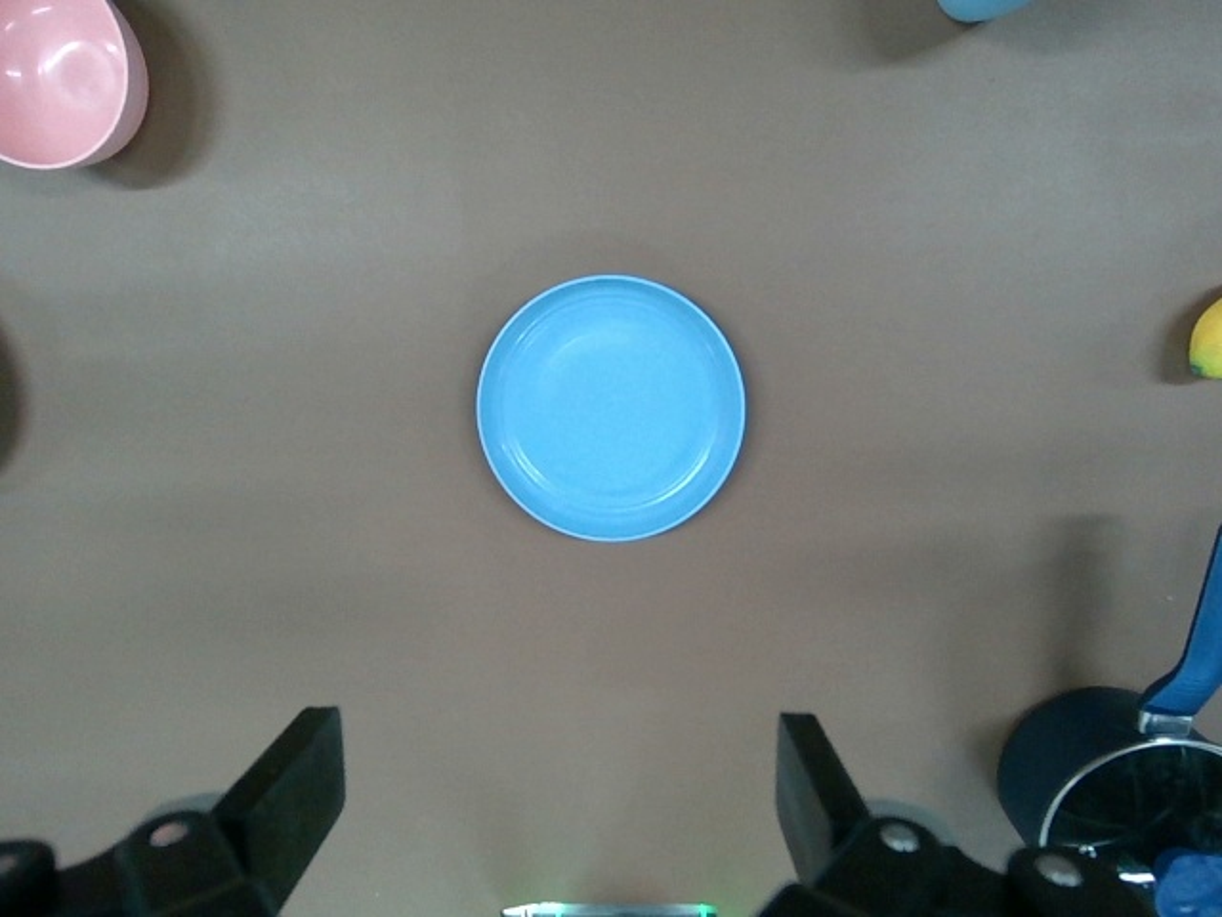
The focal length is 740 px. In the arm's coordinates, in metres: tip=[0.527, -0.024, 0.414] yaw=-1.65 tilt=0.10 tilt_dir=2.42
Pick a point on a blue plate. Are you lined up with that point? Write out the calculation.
Blue plate: at (611, 407)
Where the gripper would land: (628, 433)
Gap right in the picture ≈ -0.013 m
Gap up in the picture ≈ 0.021 m
Picture right, in the arm's axes = (cos(yaw), sin(yaw)) = (cos(-1.65), sin(-1.65)) = (-0.079, -0.997)
Picture up, in the arm's axes = (-sin(yaw), cos(yaw)) = (0.997, -0.079)
Move = gap right × picture right + gap up × picture up = -0.013 × (-0.079, -0.997) + 0.021 × (0.997, -0.079) = (0.022, 0.011) m
New position = tip + move = (0.527, -0.024) + (0.022, 0.011) = (0.549, -0.013) m
Distance to move = √(0.022² + 0.011²) = 0.025 m
Lined up (within 0.02 m)? 0.025 ≥ 0.02, so no
